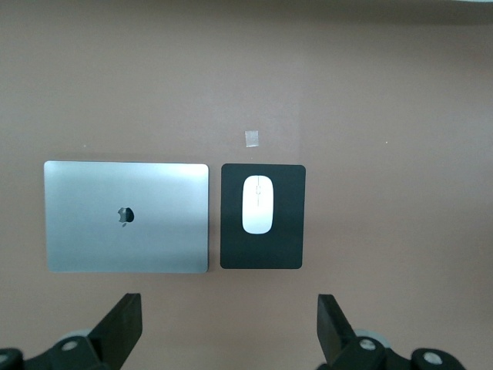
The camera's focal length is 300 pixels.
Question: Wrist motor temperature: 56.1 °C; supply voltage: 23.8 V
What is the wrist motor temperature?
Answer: 56.1 °C

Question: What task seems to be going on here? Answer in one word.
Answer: Arranging

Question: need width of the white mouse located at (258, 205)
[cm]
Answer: 6.0 cm

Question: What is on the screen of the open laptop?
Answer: The laptop is closed, so no screen is visible.

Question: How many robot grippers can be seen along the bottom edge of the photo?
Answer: Two

